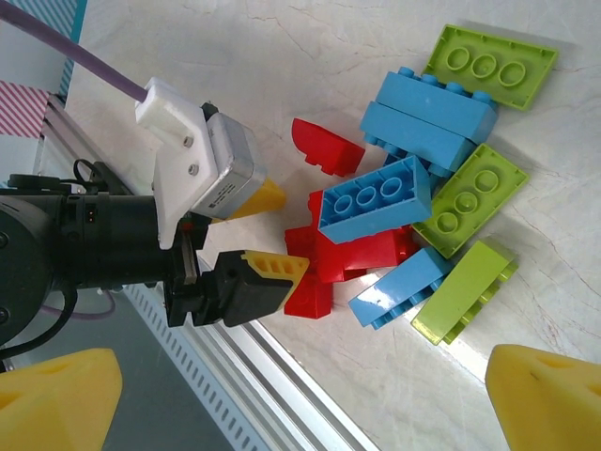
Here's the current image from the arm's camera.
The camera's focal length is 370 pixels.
Cropping in from just one edge, from which edge, bottom or top, would the red lego at (326, 149) survive longer than the lime green lego at (503, 68)? top
Is the x-value of the red lego at (326, 149) larger than that of the small green brick at (486, 265) in the image? no
From the camera's view, would pushing the red lego at (326, 149) on its left side make it slide toward the lime green lego at (503, 68)? yes
When handing tools across in bottom-to-top image order, which of the small green brick at (486, 265) or the lime green lego at (503, 68) passes over first? the small green brick
If I draw an arrow from the small green brick at (486, 265) to the gripper, does it point left or right? left
Should a stitched panorama frame go on the left or right edge to reveal more space on the lime green lego at (503, 68)'s side of the gripper? right
